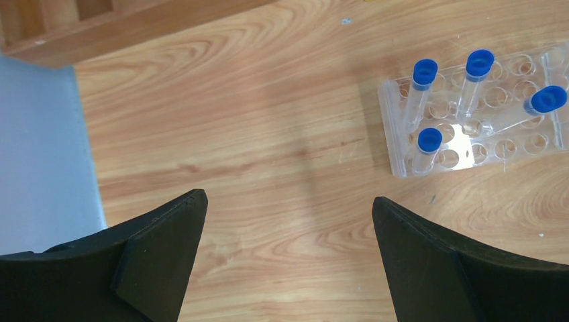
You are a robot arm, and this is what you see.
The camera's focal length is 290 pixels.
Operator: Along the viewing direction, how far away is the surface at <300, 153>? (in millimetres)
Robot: about 266 millimetres
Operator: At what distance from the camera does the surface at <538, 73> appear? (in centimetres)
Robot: about 22.5 centimetres
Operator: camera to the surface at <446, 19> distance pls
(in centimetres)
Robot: about 23.9 centimetres
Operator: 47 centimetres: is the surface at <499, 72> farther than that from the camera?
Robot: no
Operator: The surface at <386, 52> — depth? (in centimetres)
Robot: about 24.9 centimetres
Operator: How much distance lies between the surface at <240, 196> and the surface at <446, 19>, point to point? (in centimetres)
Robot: about 23.7 centimetres
